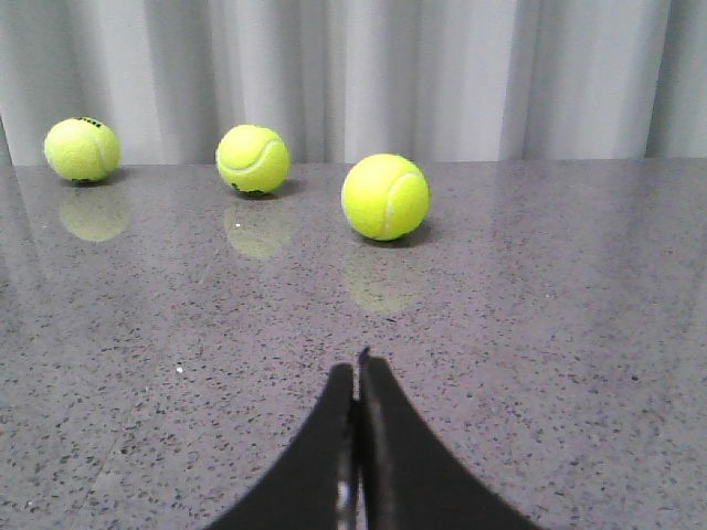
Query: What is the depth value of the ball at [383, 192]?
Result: Estimated at 0.393 meters.
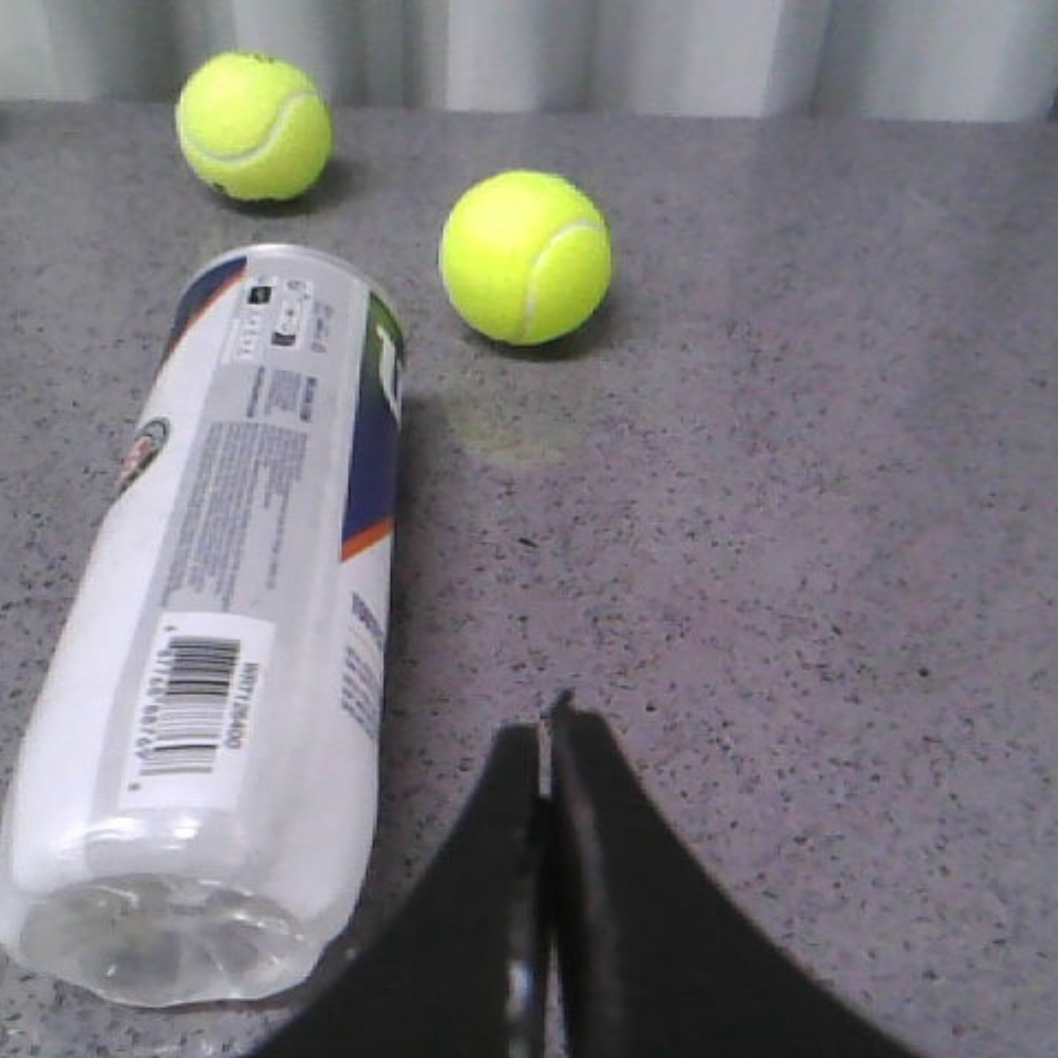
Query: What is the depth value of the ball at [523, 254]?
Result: Estimated at 0.401 meters.
